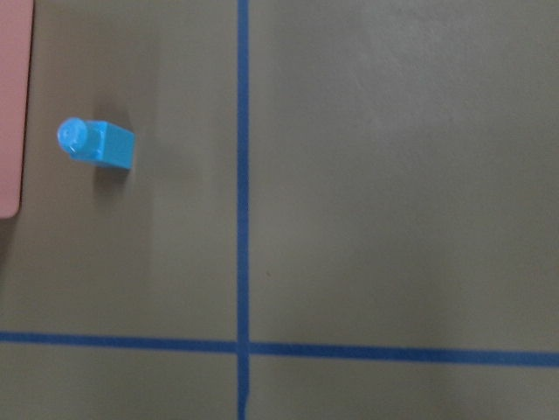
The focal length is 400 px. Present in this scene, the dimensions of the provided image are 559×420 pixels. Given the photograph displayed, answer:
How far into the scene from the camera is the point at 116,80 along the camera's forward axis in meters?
0.362

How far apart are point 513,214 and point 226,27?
0.264 meters

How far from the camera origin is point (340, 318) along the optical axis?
29.7cm

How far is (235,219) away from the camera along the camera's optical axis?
32.3 centimetres

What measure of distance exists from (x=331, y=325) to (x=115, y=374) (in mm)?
189

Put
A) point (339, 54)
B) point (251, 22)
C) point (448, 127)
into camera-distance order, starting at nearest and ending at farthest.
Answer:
point (448, 127), point (339, 54), point (251, 22)

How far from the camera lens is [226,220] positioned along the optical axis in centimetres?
32.5

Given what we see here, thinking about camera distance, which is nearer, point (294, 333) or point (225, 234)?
point (294, 333)

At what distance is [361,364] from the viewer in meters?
0.291

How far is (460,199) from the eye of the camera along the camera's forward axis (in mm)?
282

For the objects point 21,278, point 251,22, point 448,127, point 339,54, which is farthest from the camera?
point 21,278

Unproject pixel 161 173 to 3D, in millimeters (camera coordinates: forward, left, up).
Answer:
(343, 101, 30)

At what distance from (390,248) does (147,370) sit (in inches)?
8.66

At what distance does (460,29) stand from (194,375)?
0.330 m

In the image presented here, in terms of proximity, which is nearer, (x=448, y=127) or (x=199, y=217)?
(x=448, y=127)

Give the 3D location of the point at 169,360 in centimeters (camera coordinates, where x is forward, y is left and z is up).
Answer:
(32.8, 9.0, -12.3)

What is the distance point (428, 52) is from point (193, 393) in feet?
1.036

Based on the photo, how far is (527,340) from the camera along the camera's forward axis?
26.5 cm

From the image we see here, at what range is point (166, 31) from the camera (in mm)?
353

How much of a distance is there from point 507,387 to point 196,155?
282 millimetres

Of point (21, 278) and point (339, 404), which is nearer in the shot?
point (339, 404)

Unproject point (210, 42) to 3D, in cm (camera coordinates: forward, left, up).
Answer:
(34.1, 6.0, 14.0)

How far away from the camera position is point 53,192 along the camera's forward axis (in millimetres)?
370
